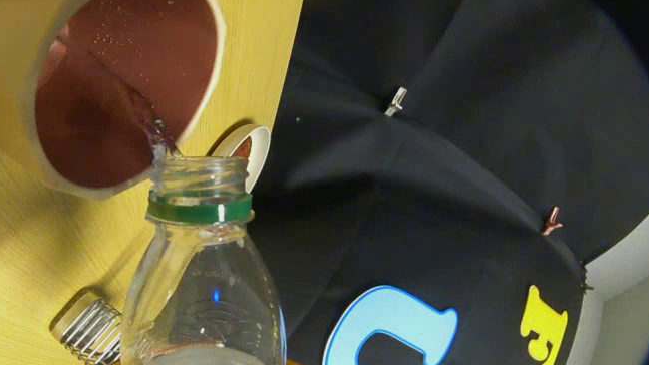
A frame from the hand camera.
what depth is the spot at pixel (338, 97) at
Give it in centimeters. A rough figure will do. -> 96cm
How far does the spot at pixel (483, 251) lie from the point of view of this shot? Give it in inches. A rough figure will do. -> 34in
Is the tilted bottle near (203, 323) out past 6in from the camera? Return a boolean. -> false
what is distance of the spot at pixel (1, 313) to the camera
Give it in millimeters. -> 172mm
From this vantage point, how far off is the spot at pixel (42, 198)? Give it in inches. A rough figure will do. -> 8in
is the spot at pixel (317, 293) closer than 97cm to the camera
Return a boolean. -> true
